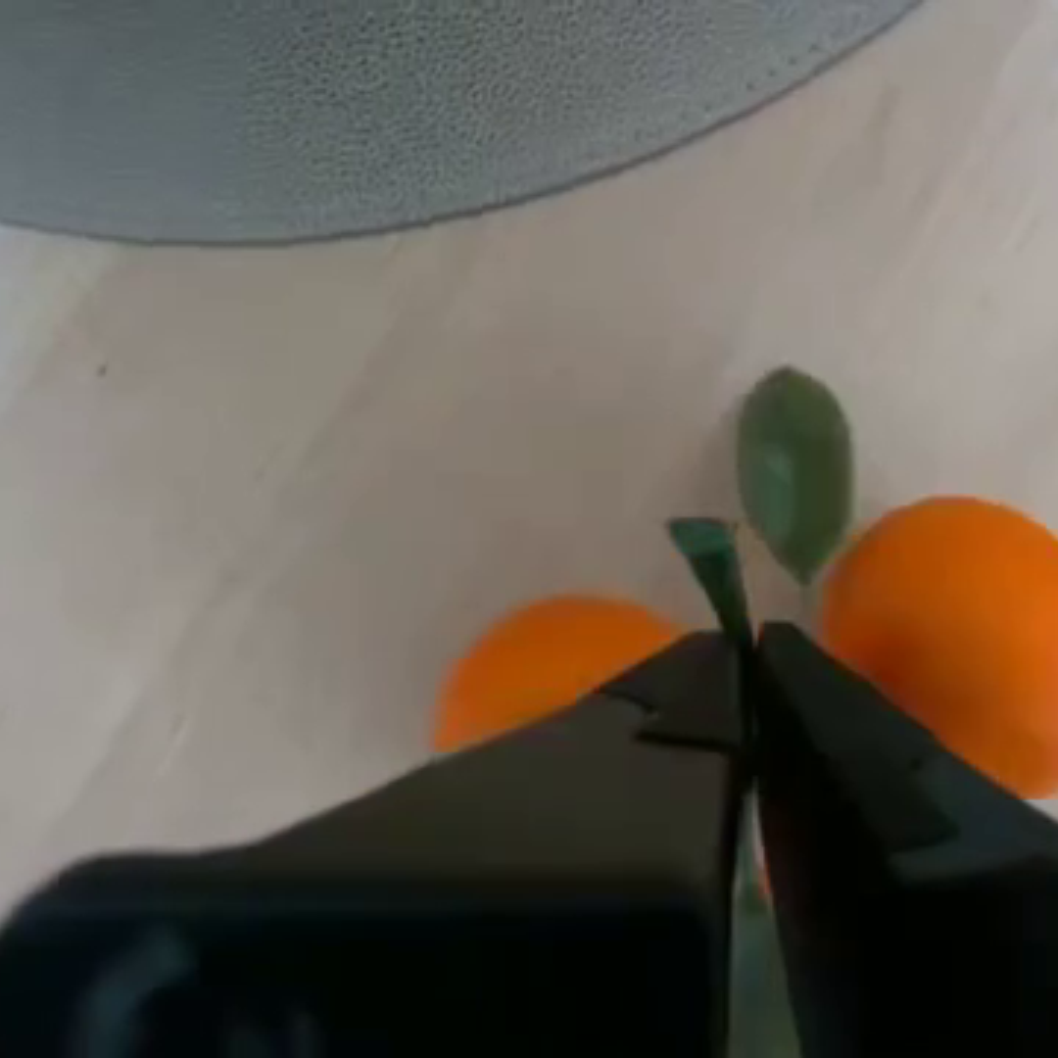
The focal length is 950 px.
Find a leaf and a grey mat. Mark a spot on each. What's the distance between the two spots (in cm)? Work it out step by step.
Leaf: at (800, 468), depth ≈ 14.4 cm
Grey mat: at (271, 119), depth ≈ 15.6 cm
Offset across the image ≈ 10.3 cm
Depth offset = 15.6 − 14.4 = 1.2 cm
Total distance = √(offset across the image² + depth offset²) = √(10.3² + 1.2²) = 10.4 cm
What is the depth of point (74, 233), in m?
0.156
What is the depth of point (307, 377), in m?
0.157
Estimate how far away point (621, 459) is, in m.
0.156
